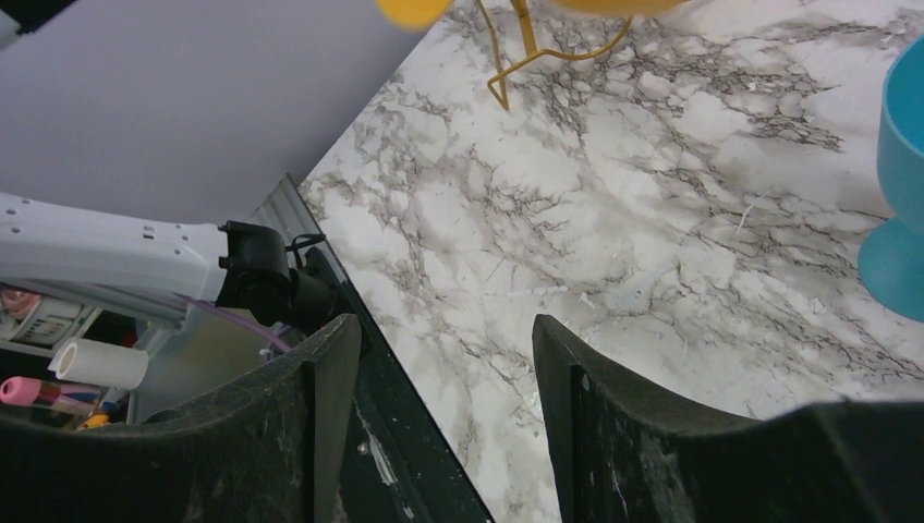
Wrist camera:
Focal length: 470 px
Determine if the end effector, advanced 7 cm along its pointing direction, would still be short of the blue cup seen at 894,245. Yes
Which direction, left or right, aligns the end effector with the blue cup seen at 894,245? That's right.
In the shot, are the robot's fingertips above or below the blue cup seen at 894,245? The robot's fingertips appear below the blue cup seen at 894,245 in the shot.
